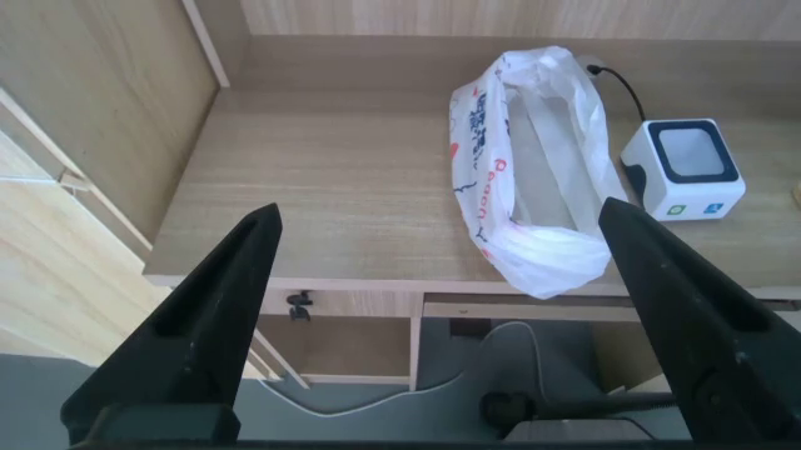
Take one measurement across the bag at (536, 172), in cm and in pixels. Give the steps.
Physical span ≈ 18.3 cm
Edges: (456, 193), (607, 154)
Span in the image = √((607 - 456)² + (193 - 154)²) = 156 px
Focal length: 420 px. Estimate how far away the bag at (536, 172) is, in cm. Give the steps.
Depth = focal length · physical span / span in the image = 420 · 18.3 / 156 = 49.3 cm
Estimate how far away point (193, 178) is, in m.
0.526
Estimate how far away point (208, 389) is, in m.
0.083
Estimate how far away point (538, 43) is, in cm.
68.0
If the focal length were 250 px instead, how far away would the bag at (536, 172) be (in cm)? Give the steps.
Depth = focal length · physical span / span in the image = 250 · 18.3 / 156 = 29.3 cm
